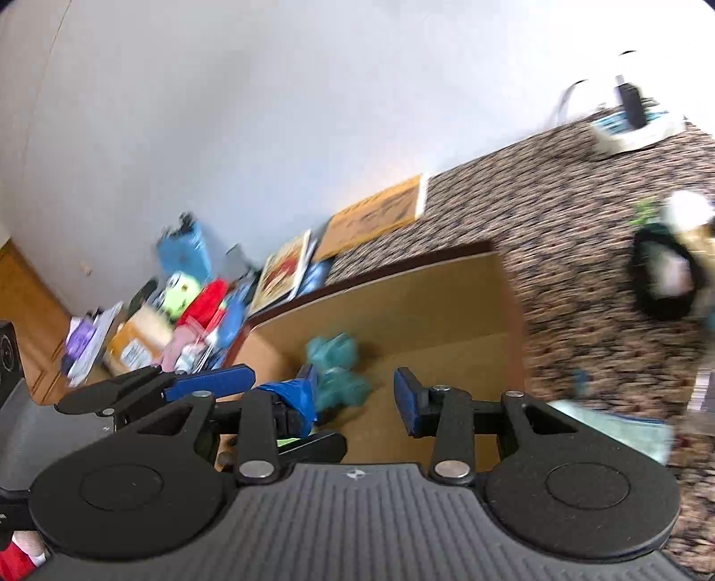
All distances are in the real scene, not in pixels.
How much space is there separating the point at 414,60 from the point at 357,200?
357 mm

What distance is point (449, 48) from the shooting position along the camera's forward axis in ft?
1.606

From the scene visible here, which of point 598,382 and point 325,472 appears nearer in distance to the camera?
point 325,472

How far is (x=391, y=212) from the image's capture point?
63.7 cm

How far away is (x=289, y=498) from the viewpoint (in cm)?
4.8

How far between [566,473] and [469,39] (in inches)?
26.65

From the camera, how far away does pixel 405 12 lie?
0.456 meters

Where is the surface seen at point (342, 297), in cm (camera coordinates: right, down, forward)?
(-1.7, 0.7, 35.0)

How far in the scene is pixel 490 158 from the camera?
1.952 ft

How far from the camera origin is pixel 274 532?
40 millimetres

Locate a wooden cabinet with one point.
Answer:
(27,322)

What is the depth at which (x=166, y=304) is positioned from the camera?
82.9cm

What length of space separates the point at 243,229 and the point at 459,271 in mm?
765

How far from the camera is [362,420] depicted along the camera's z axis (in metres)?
0.329

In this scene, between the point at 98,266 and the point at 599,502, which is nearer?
the point at 599,502

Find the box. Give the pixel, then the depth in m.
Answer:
[402,304], 0.331 m

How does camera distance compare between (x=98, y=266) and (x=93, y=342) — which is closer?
(x=93, y=342)

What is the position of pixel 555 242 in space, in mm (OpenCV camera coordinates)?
(235, -57, 344)

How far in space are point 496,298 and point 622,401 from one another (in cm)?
15.0
